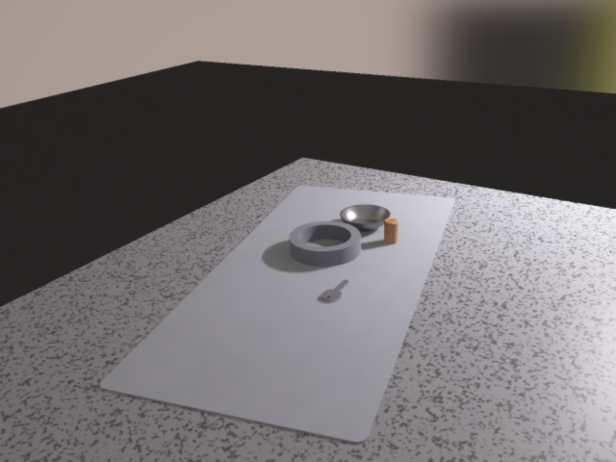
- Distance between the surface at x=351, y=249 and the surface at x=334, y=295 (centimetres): 10.6
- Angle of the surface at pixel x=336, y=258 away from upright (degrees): 0
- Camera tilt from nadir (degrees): 66
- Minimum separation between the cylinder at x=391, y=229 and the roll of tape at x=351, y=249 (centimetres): 3.8
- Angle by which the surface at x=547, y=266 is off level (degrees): 0
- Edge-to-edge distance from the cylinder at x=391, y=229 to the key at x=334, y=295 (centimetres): 12.7
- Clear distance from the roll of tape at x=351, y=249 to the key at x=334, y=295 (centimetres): 4.8
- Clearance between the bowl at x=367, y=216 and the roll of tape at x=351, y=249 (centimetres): 1.1
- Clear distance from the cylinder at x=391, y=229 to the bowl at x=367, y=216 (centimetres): 1.6
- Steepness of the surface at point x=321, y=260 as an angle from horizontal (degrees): 90
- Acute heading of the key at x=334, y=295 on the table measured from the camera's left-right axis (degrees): 59
